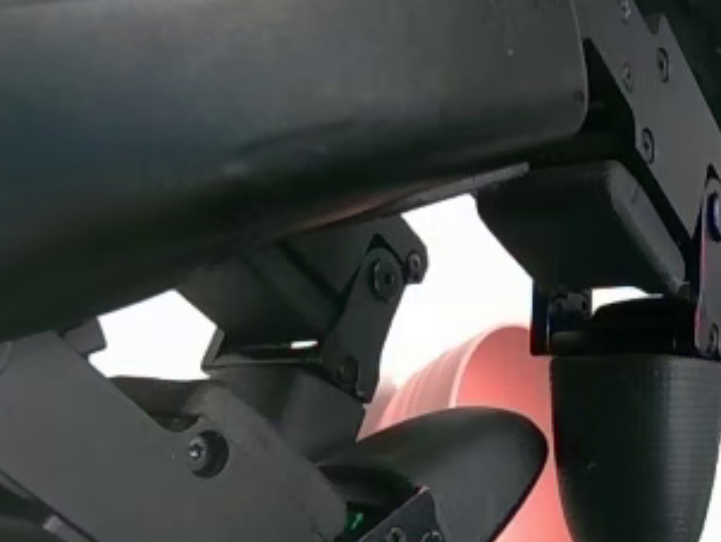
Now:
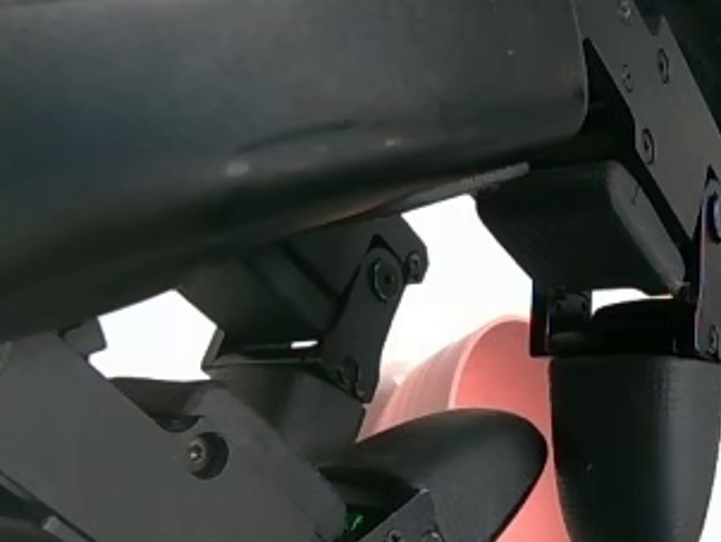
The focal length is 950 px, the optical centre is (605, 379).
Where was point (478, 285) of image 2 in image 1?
[477, 292]
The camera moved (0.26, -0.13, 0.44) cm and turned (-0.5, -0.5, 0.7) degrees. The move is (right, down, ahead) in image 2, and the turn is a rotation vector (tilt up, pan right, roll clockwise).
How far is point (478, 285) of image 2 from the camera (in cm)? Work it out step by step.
In image 1: (477, 292)
Lens distortion: small
Corrected for the turn = (477, 292) rotated by (0.5, 0.5, -0.7) degrees = (484, 285)
Disparity in x = 484 - 478 = 6 px, too small to triangulate
Depth by eye: about 42.9 cm
